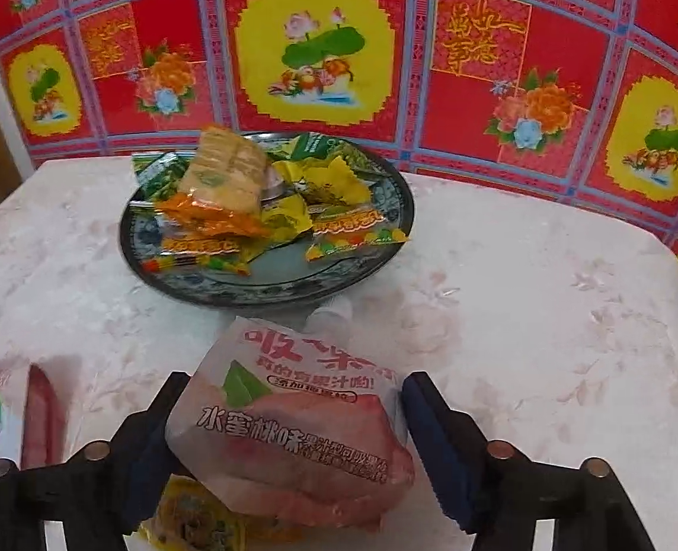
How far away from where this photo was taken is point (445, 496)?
7.6 centimetres

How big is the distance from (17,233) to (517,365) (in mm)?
356

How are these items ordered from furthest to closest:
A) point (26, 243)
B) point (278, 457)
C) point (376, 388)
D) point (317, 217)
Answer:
point (26, 243)
point (317, 217)
point (376, 388)
point (278, 457)

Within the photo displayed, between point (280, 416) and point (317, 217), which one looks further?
point (317, 217)

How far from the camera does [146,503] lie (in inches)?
2.56

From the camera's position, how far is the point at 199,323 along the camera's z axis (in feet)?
0.54

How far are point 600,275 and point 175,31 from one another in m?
0.35

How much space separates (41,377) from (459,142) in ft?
0.98

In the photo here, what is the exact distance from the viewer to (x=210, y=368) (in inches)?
3.83

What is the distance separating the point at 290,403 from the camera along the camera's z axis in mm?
93

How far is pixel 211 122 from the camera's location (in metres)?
0.27

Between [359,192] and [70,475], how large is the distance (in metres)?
0.17

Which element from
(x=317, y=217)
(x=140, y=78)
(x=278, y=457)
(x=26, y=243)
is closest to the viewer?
(x=278, y=457)

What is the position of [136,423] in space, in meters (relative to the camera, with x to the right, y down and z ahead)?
(-0.052, 0.039, 0.079)

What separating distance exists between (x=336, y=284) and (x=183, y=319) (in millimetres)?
77

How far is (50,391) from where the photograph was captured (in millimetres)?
122

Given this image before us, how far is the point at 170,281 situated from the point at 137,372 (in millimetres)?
46

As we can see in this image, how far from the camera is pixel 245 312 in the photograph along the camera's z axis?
0.17m

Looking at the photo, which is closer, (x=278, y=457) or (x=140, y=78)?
(x=278, y=457)

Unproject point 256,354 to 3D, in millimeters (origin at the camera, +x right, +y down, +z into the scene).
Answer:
(-25, 24, 106)

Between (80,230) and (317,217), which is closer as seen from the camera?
(317,217)

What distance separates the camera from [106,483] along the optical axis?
58mm

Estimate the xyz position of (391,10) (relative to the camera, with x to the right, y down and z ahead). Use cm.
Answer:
(3.9, -17.3, 19.1)
